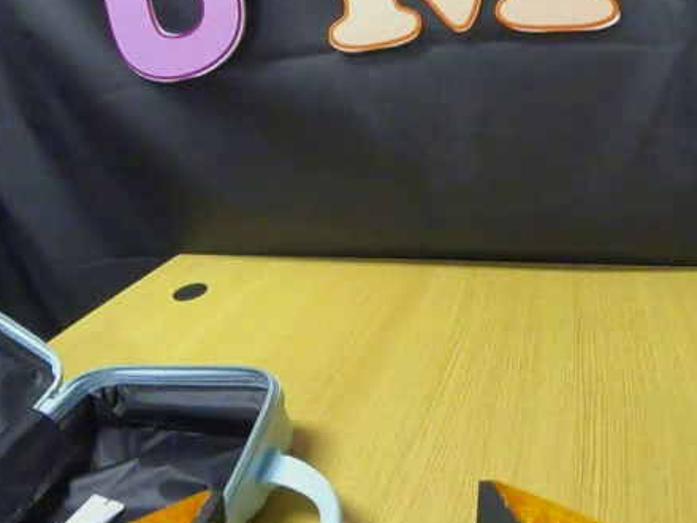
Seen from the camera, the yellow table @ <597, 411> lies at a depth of 16.1 in.
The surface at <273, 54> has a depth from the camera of 25.5 in.
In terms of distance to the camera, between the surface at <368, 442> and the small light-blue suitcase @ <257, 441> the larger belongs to the surface at <368, 442>.
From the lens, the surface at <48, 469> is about 13.8 in away.
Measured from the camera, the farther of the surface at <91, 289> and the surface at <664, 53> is the surface at <91, 289>.
